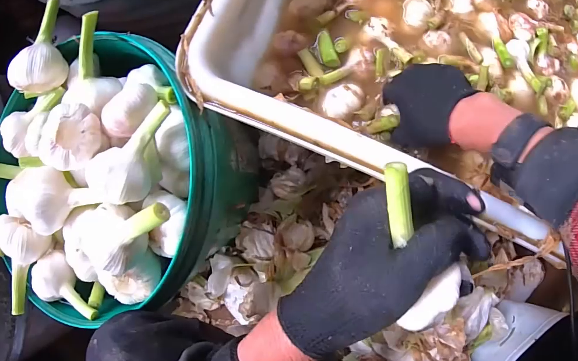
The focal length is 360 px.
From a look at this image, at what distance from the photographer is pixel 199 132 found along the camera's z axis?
1.010 feet

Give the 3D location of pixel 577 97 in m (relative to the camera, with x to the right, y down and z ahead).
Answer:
(0.387, -0.131, 0.366)

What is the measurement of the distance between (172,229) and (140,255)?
0.041 metres

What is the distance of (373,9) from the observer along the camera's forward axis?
41.9 cm

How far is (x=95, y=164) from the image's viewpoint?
26.6cm

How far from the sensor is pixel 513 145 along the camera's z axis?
230 mm

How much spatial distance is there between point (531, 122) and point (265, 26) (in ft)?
0.992

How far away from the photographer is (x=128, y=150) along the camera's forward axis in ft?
0.901

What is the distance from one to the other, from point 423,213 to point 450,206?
1.9 centimetres

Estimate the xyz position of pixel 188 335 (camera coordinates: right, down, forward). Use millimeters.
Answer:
(-89, 130, 279)

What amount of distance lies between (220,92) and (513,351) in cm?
45.1

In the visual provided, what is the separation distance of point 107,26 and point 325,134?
0.531 metres

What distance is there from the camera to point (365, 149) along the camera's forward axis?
10.90 inches

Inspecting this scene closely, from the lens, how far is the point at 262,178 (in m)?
0.597

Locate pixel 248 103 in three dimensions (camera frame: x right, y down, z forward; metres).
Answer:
(-0.035, -0.065, 0.296)

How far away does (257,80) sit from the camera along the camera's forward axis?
0.425 meters

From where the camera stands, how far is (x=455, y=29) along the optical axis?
397 mm
